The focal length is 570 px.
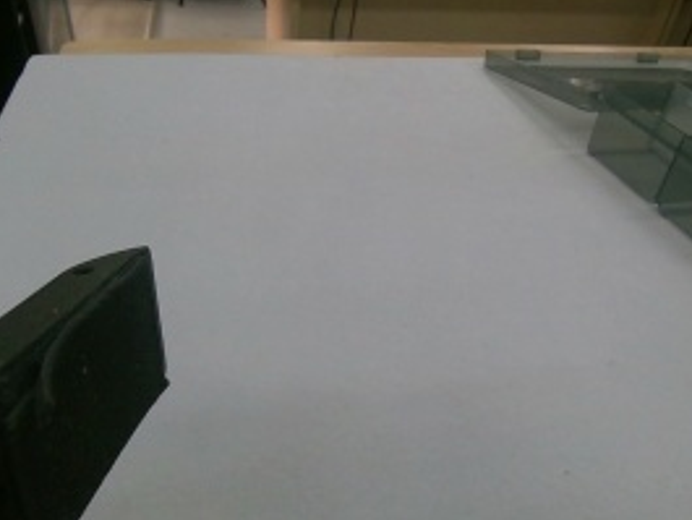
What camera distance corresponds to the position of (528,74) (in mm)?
399

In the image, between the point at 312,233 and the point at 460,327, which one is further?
the point at 312,233

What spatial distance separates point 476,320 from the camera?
20.9cm

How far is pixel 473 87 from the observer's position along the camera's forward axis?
15.47 inches

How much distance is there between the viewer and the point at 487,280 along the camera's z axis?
0.229 m

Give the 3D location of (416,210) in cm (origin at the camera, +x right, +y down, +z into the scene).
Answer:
(3.3, -2.3, 26.6)

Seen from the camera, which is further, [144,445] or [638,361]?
[638,361]

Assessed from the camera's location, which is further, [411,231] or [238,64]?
[238,64]

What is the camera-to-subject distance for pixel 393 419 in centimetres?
17.1

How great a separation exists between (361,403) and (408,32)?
148.9 cm

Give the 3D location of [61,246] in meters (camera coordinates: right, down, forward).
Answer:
(-0.111, -0.005, 0.227)

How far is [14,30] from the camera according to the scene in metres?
1.245

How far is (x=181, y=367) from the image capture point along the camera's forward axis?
0.183m

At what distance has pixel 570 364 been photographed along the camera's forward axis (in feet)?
0.638

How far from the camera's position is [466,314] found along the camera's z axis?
0.694 ft

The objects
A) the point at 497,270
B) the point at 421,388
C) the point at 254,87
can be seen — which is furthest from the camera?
the point at 254,87

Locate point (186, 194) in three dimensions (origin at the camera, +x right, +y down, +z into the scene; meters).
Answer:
(-0.072, -0.030, 0.262)

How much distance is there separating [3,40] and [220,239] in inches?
50.84

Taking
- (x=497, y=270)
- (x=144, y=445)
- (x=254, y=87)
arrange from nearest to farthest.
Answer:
(x=144, y=445), (x=497, y=270), (x=254, y=87)

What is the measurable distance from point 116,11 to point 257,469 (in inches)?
104.44

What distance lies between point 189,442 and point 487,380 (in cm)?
9.5

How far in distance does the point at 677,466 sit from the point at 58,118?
325mm

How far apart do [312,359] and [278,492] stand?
0.156ft
